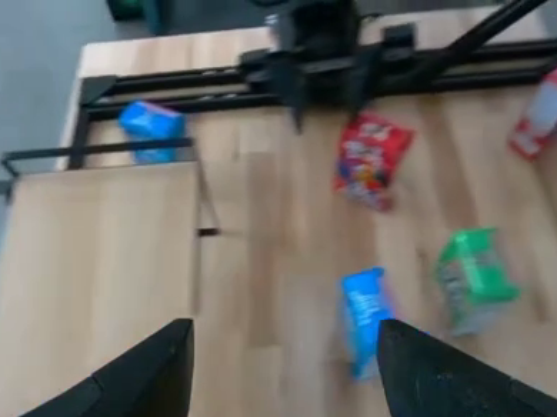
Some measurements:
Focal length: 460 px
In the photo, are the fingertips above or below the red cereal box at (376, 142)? Below
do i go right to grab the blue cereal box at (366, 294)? Yes
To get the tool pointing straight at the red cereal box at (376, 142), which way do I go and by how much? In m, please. Right: 0.13 meters, then up: 0.00 meters
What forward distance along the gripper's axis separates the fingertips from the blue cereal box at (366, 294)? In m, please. Around 0.29 meters
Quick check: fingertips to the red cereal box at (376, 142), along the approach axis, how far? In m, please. Around 0.43 meters
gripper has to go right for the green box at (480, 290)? Yes
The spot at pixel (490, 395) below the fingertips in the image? Yes
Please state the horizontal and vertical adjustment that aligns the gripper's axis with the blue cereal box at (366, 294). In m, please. Right: 0.10 meters, then down: 0.12 meters
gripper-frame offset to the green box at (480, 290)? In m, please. Right: 0.20 meters, then down: 0.11 meters, then forward: 0.29 meters
